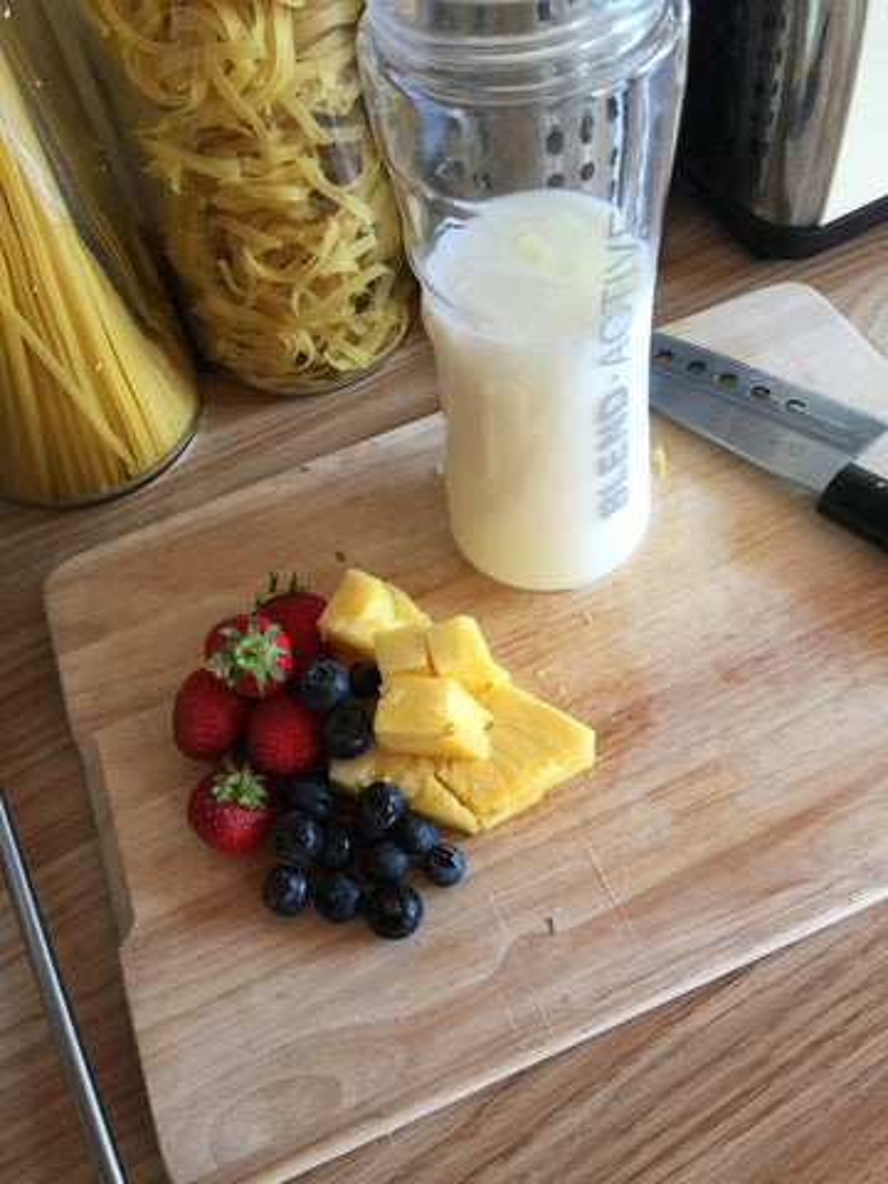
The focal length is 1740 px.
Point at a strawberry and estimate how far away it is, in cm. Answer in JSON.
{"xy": [208, 716], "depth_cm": 50.2}
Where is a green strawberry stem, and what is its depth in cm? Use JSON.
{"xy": [247, 654], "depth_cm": 49.1}
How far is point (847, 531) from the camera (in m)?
0.55
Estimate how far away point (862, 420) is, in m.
0.56
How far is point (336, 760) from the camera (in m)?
0.49
